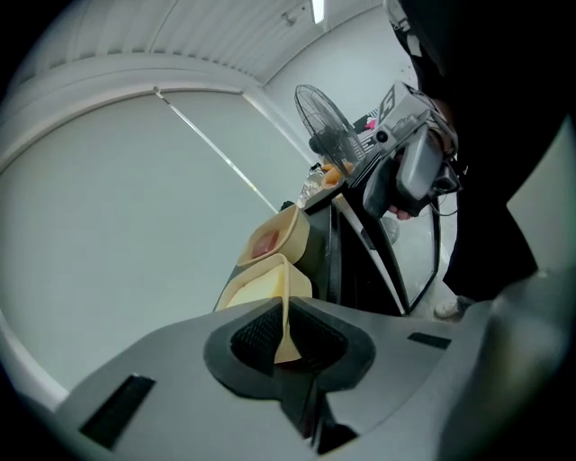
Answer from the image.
<question>How far is pixel [400, 261] from pixel [220, 229]?
[A] 224 centimetres
[B] 134 centimetres</question>
<answer>[B]</answer>
<question>How far is pixel [206, 161] from pixel [236, 193]?
[A] 53 centimetres
[B] 83 centimetres
[C] 34 centimetres
[D] 129 centimetres</question>
<answer>[C]</answer>
<question>How far is pixel [262, 145] from pixel [276, 197]?
[A] 56 centimetres
[B] 79 centimetres</question>
<answer>[B]</answer>
<question>Does the camera see pixel [220, 229] at a greater distance than pixel [236, 193]?
[A] No
[B] Yes</question>
<answer>[A]</answer>
<question>From the camera's point of view, which is nearer: pixel [400, 261] or pixel [276, 197]?
[A] pixel [276, 197]
[B] pixel [400, 261]</question>
<answer>[B]</answer>
<question>Estimate the camera's range to pixel [299, 235].
[A] 62 centimetres
[B] 103 centimetres
[C] 38 centimetres
[D] 23 centimetres</question>
<answer>[D]</answer>
<question>Estimate the camera's range to pixel [206, 161].
[A] 88 centimetres
[B] 192 centimetres</question>
<answer>[A]</answer>
